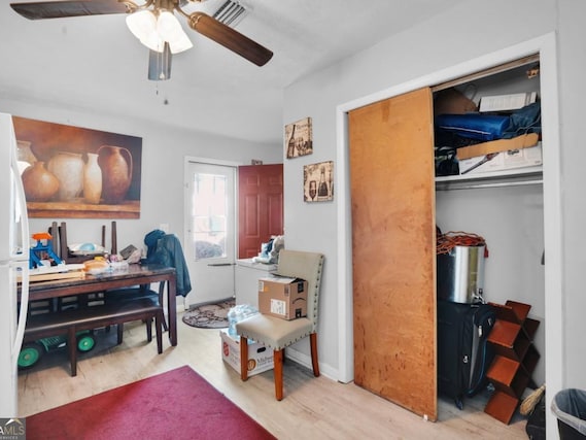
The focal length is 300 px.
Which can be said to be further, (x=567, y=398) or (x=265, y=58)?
(x=265, y=58)

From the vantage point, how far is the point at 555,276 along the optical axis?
56.3 inches

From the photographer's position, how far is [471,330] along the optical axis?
1.93 metres

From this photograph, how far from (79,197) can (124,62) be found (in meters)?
1.70

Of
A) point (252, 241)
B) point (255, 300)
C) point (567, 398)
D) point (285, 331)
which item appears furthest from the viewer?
point (252, 241)

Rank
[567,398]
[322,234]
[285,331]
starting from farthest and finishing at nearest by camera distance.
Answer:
[322,234], [285,331], [567,398]

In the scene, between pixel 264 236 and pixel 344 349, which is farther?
pixel 264 236

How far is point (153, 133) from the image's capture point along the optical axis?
12.7ft

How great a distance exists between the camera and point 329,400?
6.78ft

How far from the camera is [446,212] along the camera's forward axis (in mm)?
2359

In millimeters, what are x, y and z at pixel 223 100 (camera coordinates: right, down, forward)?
(-715, -1236, 3122)

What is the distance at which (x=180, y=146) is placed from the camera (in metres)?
4.12

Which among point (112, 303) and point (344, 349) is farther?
point (112, 303)

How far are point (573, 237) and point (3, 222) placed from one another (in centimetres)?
240

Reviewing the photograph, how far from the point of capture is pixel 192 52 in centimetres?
216

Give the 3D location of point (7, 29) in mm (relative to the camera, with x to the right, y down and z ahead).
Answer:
(-1798, -1201, 1884)

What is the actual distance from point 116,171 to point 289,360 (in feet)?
9.38

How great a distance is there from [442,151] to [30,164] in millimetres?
3733

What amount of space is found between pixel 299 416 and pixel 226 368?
2.84 ft

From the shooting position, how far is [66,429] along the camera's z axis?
176 cm

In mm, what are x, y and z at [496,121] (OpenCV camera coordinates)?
(1206, -585, 1806)

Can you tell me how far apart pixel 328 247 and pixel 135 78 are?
7.21ft

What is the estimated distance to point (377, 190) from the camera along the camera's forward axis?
210 cm
